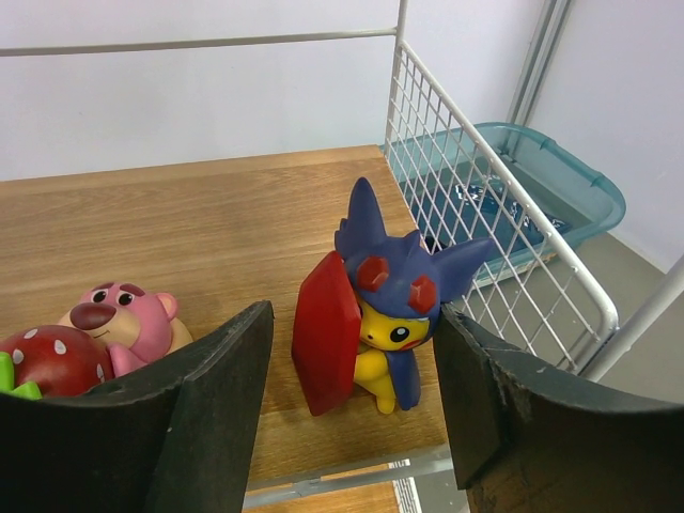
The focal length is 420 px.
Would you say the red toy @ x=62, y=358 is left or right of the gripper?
Left

